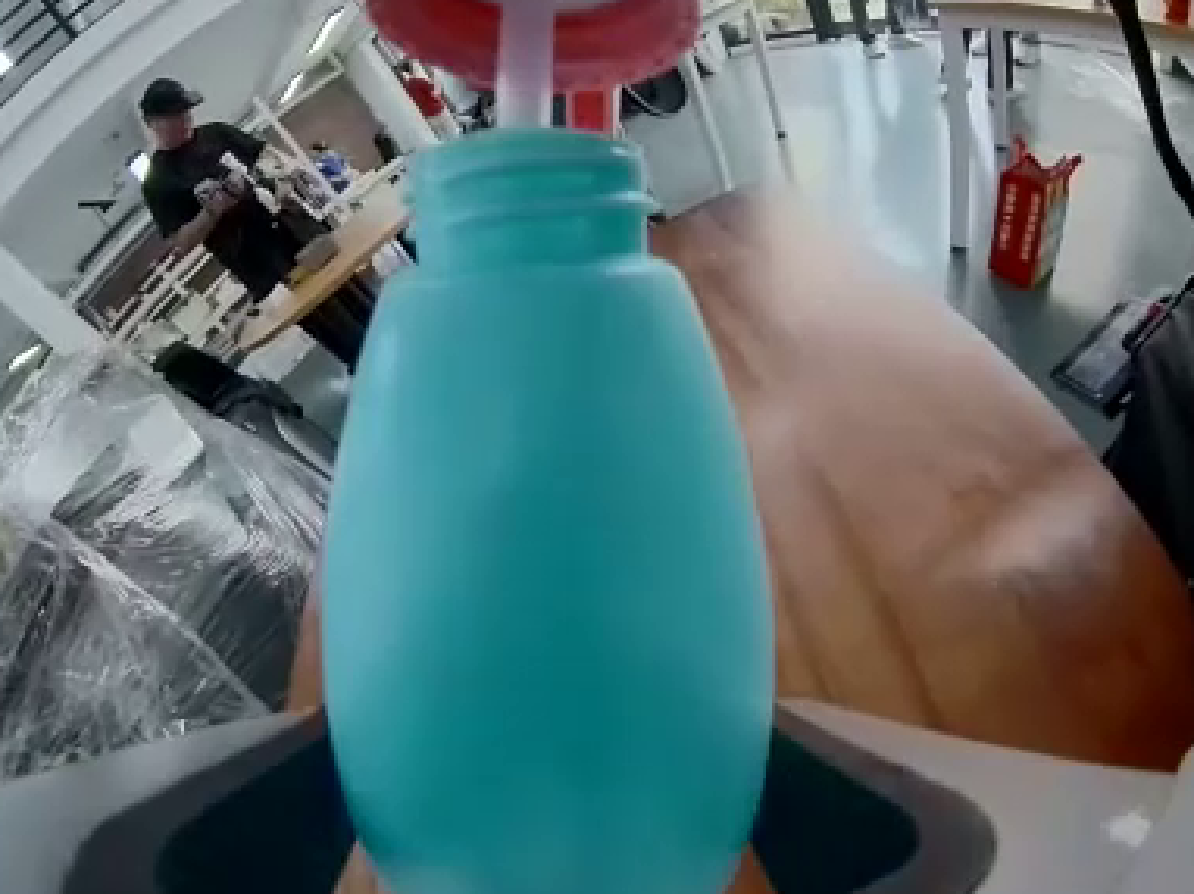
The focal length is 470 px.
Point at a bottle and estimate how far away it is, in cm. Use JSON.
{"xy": [548, 620], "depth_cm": 4.9}
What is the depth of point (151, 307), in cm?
282.6
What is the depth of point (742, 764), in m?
0.058
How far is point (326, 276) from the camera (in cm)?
130.0
